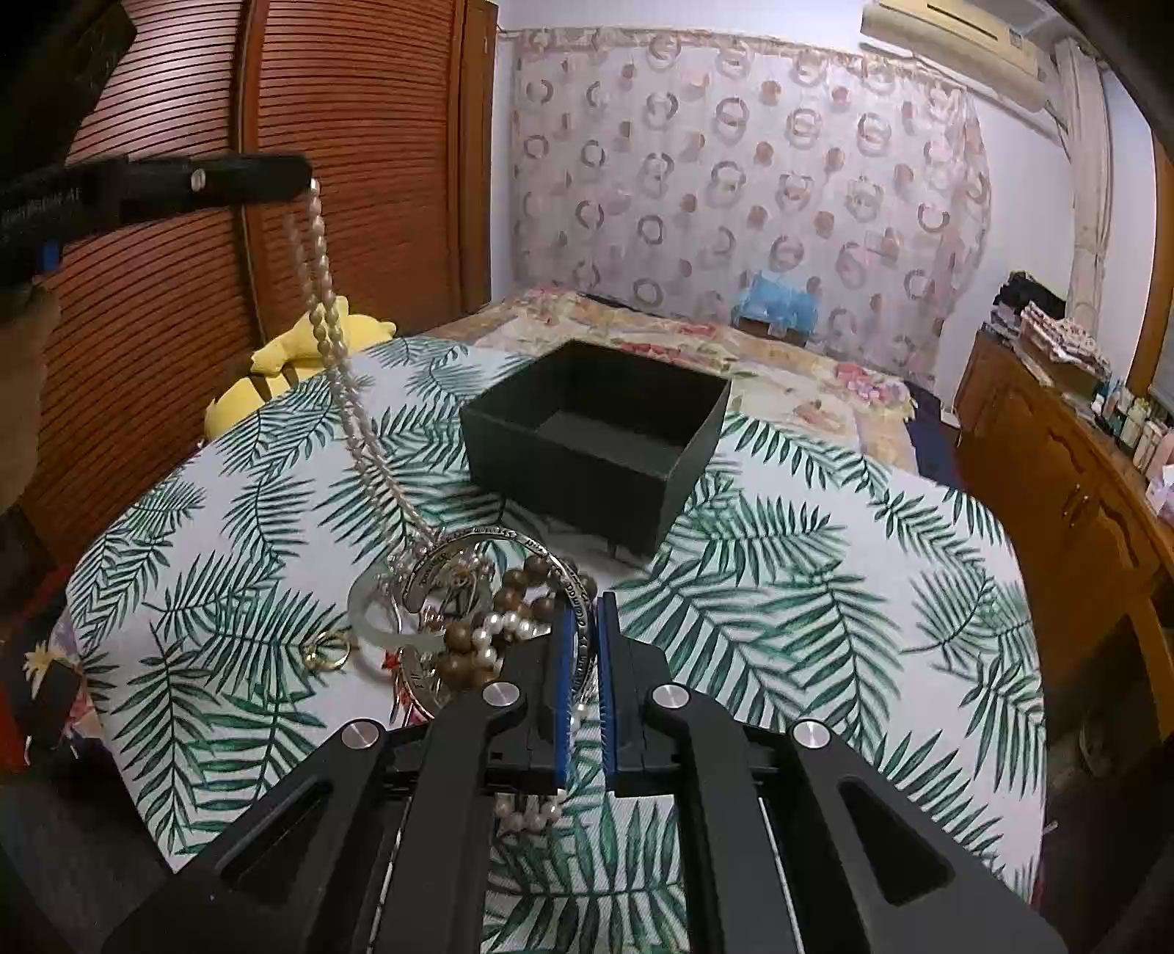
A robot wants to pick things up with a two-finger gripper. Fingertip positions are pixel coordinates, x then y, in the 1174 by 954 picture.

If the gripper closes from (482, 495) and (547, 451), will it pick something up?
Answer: Yes

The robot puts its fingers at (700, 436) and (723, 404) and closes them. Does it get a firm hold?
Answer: No

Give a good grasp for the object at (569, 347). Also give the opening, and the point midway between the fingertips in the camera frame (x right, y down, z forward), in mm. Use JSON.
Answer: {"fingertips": [[674, 458], [719, 475]], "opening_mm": 29, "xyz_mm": [66, -17, 261]}

